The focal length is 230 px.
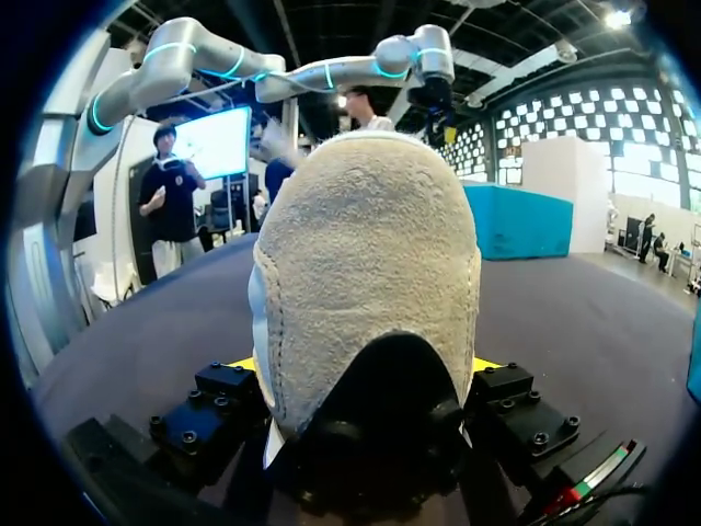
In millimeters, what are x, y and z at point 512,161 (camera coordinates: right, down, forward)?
(3820, -2811, 4663)

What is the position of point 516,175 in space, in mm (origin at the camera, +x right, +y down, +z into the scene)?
(3874, -2402, 4660)

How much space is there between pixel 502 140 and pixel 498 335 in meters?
6.801

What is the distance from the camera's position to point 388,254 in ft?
0.195

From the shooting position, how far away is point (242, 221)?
13.585 ft

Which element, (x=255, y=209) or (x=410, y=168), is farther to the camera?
(x=255, y=209)

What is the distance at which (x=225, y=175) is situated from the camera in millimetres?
1652

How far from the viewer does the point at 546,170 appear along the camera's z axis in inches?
148.39

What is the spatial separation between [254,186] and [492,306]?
5.244 metres

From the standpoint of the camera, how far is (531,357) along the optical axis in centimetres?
13.3

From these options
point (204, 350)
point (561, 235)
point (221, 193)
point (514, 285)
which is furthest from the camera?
point (221, 193)

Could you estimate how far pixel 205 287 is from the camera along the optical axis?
28.2 cm

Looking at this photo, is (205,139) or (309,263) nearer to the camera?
(309,263)

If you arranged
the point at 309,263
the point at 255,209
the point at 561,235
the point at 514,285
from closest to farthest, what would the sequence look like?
the point at 309,263 → the point at 514,285 → the point at 561,235 → the point at 255,209

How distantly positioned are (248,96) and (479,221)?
20.218 ft

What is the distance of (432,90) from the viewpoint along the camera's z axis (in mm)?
418

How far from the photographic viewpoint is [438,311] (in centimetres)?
6.0

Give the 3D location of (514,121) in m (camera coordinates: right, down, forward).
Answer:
(3.889, -3.883, 4.172)

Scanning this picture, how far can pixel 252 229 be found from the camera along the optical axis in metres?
4.573

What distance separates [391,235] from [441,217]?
16 millimetres

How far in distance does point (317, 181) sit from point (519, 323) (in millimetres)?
215

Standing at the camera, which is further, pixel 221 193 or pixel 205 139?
pixel 221 193
